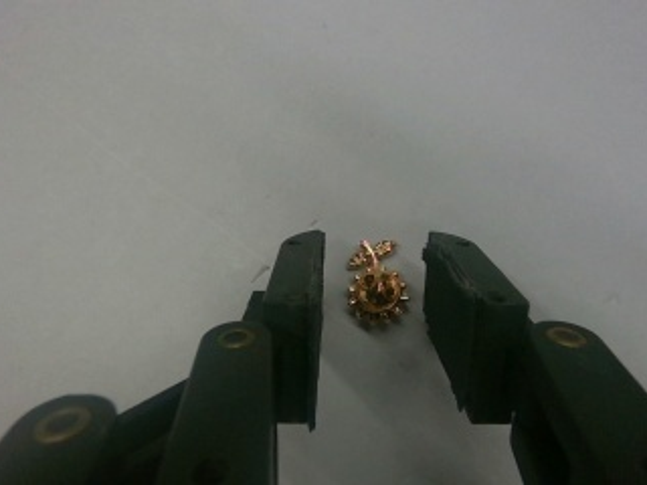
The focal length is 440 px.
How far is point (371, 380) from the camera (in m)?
0.106
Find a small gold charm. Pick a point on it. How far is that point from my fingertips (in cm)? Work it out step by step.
Where the fingertips would meet: at (369, 267), depth ≈ 11.2 cm
Small gold charm: at (379, 298), depth ≈ 10.8 cm
Ahead = object depth - fingertip depth = 10.8 - 11.2 = -0.4 cm
Right of the fingertips ≈ 0.2 cm
Down from the fingertips ≈ 0.7 cm
Distance = √(ahead² + right² + down²) = √((-0.4)² + 0.2² + 0.7²) = 0.8 cm
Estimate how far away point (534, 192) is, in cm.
12.1
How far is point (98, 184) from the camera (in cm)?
12.2
